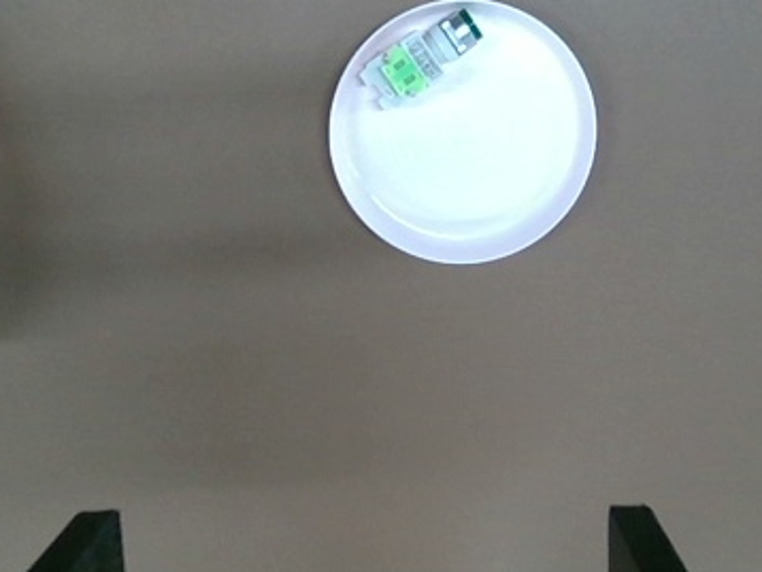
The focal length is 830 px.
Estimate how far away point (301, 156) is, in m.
0.587
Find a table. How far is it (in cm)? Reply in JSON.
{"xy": [362, 532], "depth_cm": 67.0}
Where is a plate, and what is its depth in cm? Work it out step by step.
Position in the image: (479, 169)
Opposite edges: (328, 132), (597, 132)
Span in pixels = 597 - 328 = 269 px
Actual span ≈ 18.6 cm
Depth = focal length * actual span / span in pixels = 830 * 18.6 / 269 = 57.4 cm
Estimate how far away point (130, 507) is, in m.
0.662
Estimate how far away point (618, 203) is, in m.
0.599
